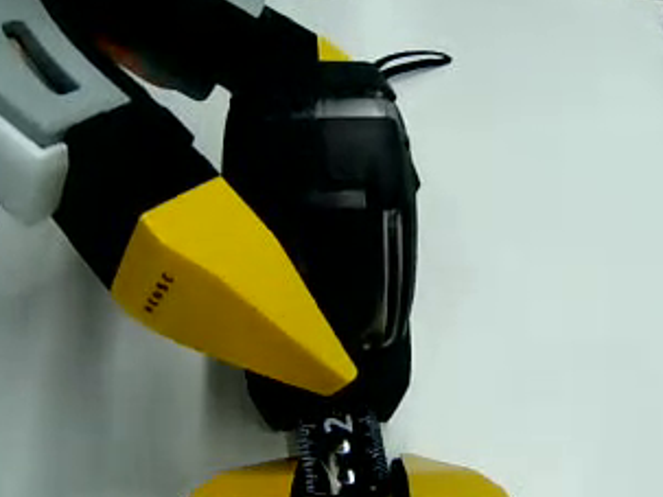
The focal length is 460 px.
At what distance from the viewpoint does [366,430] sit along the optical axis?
0.384 feet

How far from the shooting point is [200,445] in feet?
0.438

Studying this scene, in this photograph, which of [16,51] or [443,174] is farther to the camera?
[443,174]

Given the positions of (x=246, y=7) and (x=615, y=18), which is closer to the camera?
(x=246, y=7)

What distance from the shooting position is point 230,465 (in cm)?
12.9

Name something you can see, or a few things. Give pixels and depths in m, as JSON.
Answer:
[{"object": "blade", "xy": [340, 456], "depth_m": 0.112}]

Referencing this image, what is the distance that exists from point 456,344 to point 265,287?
91 mm

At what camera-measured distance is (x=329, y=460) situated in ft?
0.365

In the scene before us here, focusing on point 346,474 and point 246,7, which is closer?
point 346,474

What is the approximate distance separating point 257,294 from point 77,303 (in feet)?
0.440

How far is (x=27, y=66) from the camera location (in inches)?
2.78

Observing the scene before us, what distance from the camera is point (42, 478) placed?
0.123m

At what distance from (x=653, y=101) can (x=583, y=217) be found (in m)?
0.152

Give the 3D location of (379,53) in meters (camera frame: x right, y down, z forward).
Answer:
(0.034, -0.136, 0.304)

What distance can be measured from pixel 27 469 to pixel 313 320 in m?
0.128

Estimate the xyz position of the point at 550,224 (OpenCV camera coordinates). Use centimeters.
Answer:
(9.4, -1.0, 18.4)

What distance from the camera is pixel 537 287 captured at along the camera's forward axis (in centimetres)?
16.3

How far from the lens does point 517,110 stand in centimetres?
24.5
